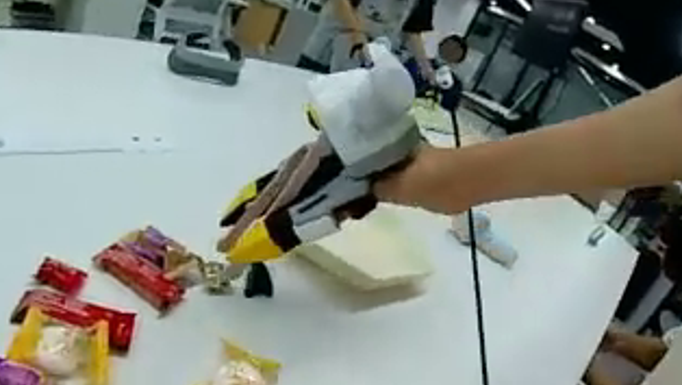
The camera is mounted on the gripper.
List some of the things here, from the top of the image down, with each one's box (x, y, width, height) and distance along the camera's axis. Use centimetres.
1. purple wrapped candy: [119, 226, 66, 44], 39.4 cm
2. red wrapped candy: [93, 246, 92, 67], 36.2 cm
3. red wrapped candy: [33, 257, 54, 41], 32.0 cm
4. red wrapped candy: [11, 287, 126, 65], 29.3 cm

